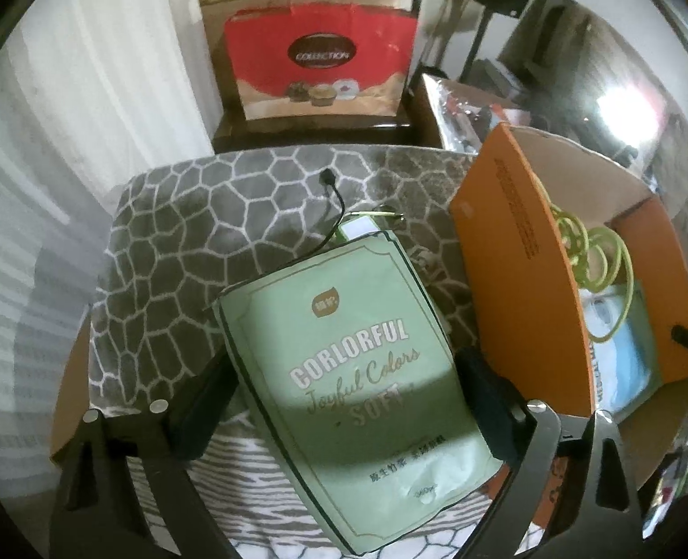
Prompt: distance from camera to point column 526, row 181?
Response: roughly 0.115 m

Prompt: Find which of point column 140, row 347 and point column 456, row 372 lies farther from the camera.
Response: point column 140, row 347

Prompt: Quick one: depth of point column 203, row 300?
Response: roughly 0.180 m

